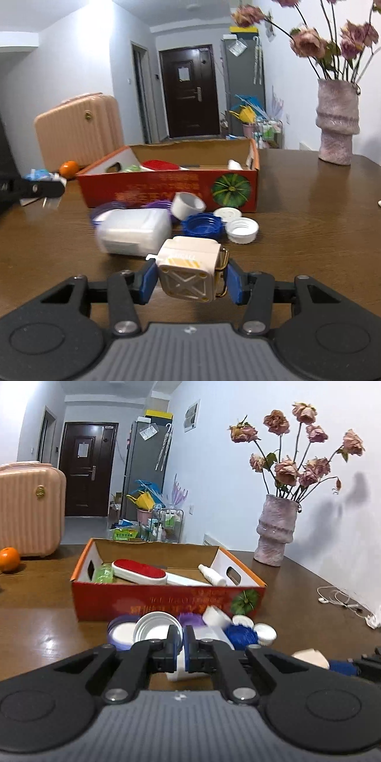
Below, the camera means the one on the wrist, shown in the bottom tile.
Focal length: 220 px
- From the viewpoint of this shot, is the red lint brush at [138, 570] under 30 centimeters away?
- no
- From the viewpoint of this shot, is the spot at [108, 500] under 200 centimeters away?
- no
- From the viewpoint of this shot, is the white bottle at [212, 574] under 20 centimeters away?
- no
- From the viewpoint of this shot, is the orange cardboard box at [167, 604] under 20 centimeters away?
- no
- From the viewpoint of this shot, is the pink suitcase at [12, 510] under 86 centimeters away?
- yes
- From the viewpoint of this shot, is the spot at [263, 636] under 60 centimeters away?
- yes
